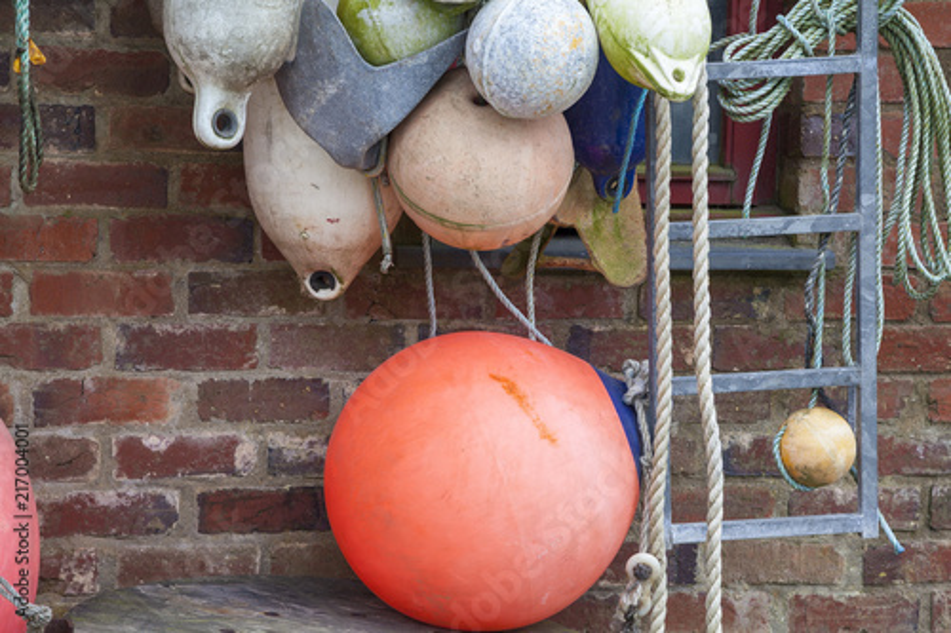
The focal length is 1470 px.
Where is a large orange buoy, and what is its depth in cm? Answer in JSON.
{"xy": [478, 481], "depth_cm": 191.8}
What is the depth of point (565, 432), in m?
1.95
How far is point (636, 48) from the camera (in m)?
1.88
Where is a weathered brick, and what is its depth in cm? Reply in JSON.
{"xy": [103, 402], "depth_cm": 234.3}
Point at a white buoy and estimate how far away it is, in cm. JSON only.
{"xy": [310, 198], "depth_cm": 206.0}
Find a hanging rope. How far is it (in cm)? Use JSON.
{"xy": [430, 284], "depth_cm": 224.9}
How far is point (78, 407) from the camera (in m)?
2.34
